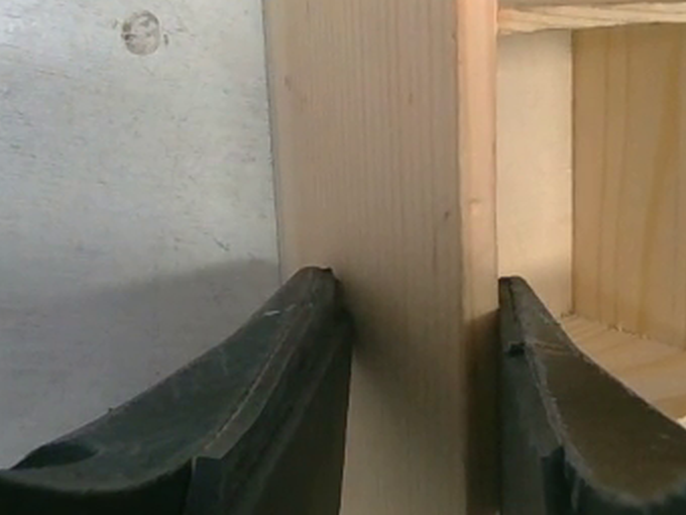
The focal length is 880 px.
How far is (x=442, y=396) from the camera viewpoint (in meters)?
0.130

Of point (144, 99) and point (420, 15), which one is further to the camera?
point (144, 99)

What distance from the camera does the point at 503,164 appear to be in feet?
0.605

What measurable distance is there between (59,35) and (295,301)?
0.180 feet

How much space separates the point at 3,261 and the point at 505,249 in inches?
3.93

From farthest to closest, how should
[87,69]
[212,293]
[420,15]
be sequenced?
1. [212,293]
2. [87,69]
3. [420,15]

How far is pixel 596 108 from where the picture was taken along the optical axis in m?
0.187

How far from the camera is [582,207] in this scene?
19.6cm

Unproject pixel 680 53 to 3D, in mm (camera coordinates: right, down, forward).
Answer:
(69, -41, 168)

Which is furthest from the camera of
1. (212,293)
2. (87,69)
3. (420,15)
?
(212,293)

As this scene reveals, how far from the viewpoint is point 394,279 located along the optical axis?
133 millimetres

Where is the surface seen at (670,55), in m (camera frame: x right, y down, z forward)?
(0.067, -0.041, 0.170)

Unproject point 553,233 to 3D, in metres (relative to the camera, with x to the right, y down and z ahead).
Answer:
(0.049, -0.006, 0.196)

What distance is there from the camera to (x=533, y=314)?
11.7 centimetres

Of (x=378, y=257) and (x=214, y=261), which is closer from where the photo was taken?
(x=378, y=257)

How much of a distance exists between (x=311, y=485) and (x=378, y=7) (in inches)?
2.62

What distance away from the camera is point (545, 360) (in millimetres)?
100

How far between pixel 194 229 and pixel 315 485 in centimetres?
6.3

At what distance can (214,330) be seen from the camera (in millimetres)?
162

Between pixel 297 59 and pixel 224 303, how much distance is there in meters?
0.046

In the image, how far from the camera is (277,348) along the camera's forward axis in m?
0.107
